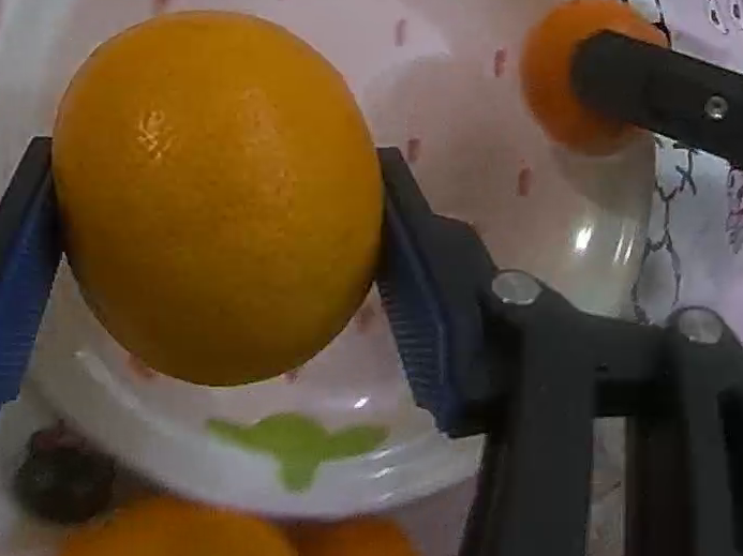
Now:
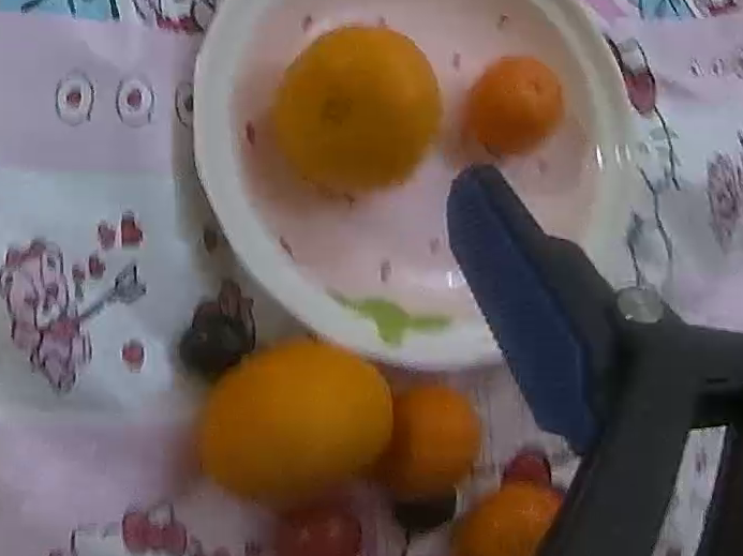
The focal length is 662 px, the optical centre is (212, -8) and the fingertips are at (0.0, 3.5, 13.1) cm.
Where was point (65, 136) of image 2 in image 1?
out of view
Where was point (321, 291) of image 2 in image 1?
[197, 428]
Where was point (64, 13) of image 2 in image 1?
out of view
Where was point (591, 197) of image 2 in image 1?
[580, 218]
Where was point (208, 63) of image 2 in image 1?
out of view
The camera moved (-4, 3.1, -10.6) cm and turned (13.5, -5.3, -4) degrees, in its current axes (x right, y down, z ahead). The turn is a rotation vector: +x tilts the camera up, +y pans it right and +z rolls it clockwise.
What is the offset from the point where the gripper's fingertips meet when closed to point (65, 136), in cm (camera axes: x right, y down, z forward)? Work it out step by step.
Same point in image 1: out of view, so can't triangulate
Depth: about 23.3 cm
Right of the camera: about -5.4 cm
Down from the camera: about 5.3 cm
Offset = (right, down, depth) - fingertips = (-5.4, 5.3, 23.3) - (0.0, 3.5, 13.1) = (-5.4, 1.8, 10.2) cm
Between the fingers? no
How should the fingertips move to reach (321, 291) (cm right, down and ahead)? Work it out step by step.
Same point in image 1: (197, 428)
Lens distortion: too large to triangulate
Depth: about 21.7 cm
Right of the camera: about 3.9 cm
Down from the camera: about 10.7 cm
Offset = (right, down, depth) - fingertips = (3.9, 10.7, 21.7) - (0.0, 3.5, 13.1) = (3.9, 7.2, 8.6) cm
Between the fingers? no
